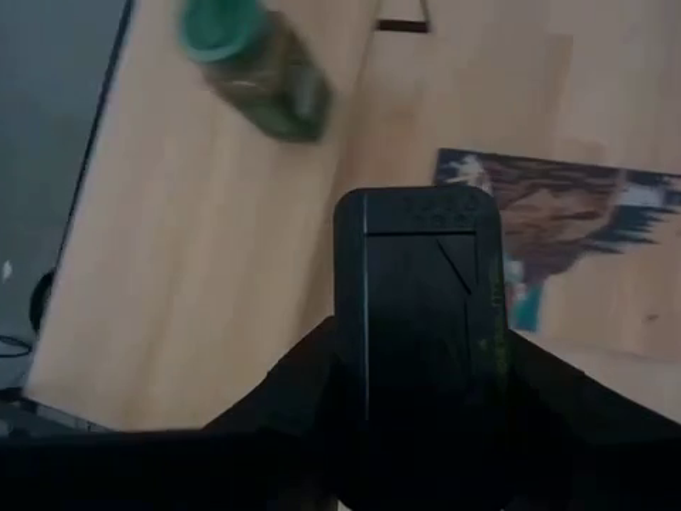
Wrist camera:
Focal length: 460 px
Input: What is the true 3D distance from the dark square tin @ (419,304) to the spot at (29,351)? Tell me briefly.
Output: ~1806 millimetres
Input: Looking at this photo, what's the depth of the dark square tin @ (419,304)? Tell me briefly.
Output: 74 millimetres from the camera.
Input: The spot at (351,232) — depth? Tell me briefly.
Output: Maybe 78 millimetres.
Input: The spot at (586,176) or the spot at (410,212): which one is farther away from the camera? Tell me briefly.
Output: The spot at (586,176) is the more distant one.
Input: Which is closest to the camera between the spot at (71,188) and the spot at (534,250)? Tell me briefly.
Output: The spot at (534,250) is closer to the camera.
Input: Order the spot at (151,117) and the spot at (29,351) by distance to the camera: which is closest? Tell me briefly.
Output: It looks like the spot at (151,117) is nearer.
